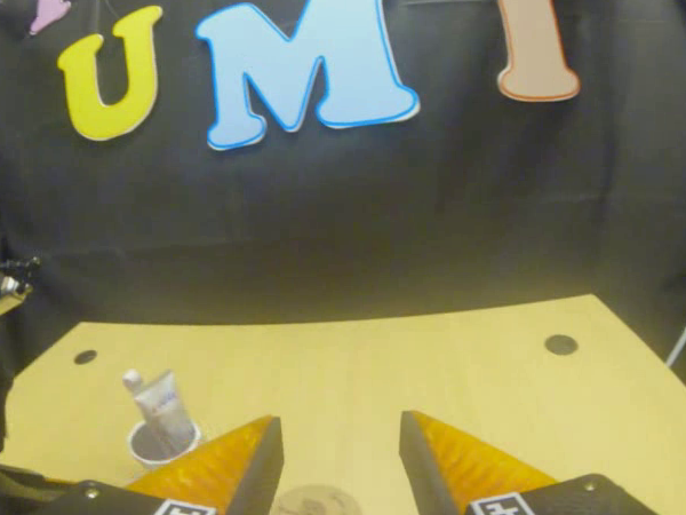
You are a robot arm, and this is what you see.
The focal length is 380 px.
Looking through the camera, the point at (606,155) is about 18.5 inches away.
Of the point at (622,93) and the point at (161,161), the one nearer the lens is the point at (622,93).
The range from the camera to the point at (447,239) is 22.4 inches.
